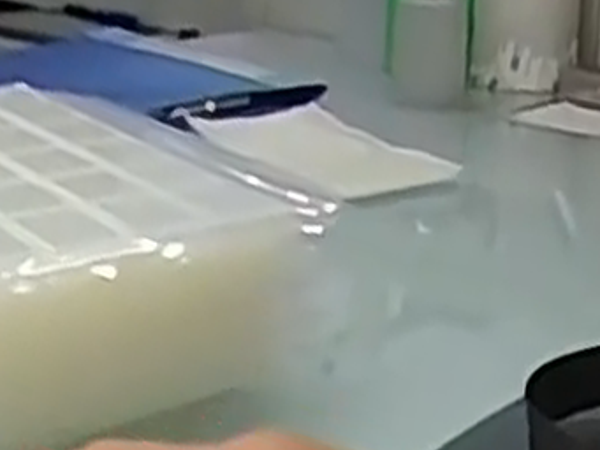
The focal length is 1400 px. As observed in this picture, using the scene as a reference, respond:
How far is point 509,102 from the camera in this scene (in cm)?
121.4

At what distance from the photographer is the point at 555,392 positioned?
0.525 metres

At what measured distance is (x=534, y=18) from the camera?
1197 mm

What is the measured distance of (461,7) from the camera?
3.642 ft

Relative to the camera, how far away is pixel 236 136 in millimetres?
1005

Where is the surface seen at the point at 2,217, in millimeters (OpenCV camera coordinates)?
(-104, -3, 521)

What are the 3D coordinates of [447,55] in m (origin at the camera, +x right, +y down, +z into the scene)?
(0.123, -0.142, 1.163)

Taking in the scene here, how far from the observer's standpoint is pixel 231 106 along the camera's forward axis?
109.6 centimetres

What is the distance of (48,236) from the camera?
1.656 ft

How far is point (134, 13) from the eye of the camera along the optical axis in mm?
2063

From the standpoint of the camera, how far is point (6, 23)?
187.8cm

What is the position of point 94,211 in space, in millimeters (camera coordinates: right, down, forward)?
(-74, -5, 531)
